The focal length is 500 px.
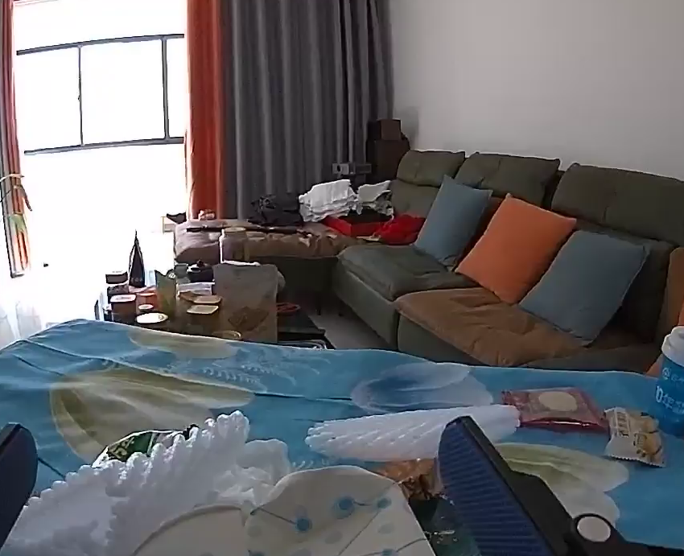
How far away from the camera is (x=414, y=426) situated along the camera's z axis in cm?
26.4

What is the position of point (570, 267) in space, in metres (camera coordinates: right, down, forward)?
(0.764, -0.038, 1.522)

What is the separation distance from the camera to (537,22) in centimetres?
206.8

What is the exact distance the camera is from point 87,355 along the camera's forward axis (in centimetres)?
41.7

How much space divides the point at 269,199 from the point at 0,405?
2877 millimetres

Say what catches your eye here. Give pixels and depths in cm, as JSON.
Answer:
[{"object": "small pale packet", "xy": [634, 438], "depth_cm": 30.7}, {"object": "red snack packet", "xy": [550, 407], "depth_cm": 36.4}]

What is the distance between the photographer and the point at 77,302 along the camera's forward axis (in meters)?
2.708

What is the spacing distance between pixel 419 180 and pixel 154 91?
2.236 m

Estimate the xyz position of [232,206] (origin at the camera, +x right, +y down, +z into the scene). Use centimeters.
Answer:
(-80.9, -54.1, 363.1)

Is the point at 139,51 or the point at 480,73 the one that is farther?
the point at 139,51

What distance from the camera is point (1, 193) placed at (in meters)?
2.851

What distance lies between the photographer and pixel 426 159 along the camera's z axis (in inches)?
114.47

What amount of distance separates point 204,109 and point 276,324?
2693 millimetres

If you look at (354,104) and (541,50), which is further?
(354,104)

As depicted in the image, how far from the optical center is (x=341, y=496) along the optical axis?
186mm

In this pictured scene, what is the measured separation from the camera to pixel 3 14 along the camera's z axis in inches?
104.48

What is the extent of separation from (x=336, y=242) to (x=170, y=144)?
1983mm

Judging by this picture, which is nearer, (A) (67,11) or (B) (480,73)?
(B) (480,73)
